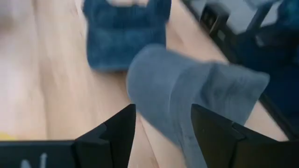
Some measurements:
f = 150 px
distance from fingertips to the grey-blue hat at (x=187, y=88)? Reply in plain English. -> I'd put it at 10.8 centimetres.
